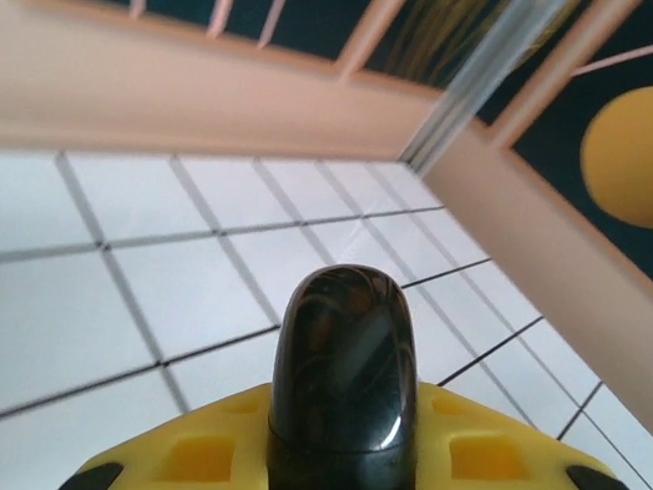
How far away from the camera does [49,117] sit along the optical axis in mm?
398

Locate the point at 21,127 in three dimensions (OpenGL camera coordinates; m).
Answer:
(-0.242, 0.093, -0.390)

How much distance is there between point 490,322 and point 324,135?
1.010 feet

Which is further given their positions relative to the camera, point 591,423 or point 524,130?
point 524,130

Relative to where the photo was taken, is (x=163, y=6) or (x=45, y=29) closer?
(x=45, y=29)

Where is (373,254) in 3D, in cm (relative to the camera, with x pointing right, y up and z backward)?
(5.0, -1.0, -52.8)

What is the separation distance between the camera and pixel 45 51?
359 millimetres

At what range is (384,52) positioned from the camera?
58.3cm

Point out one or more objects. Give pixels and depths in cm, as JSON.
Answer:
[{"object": "black case", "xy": [343, 364], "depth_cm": 6.8}]

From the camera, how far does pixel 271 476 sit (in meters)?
0.067

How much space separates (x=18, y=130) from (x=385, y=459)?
1.399 ft

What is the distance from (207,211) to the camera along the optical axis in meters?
0.436

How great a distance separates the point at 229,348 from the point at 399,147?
1.720 feet

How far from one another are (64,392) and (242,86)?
1.090 ft

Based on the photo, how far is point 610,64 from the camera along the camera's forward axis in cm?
61.9

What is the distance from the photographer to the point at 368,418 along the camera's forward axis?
66 mm

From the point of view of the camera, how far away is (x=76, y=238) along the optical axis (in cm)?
34.5

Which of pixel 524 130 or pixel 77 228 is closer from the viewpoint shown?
pixel 77 228
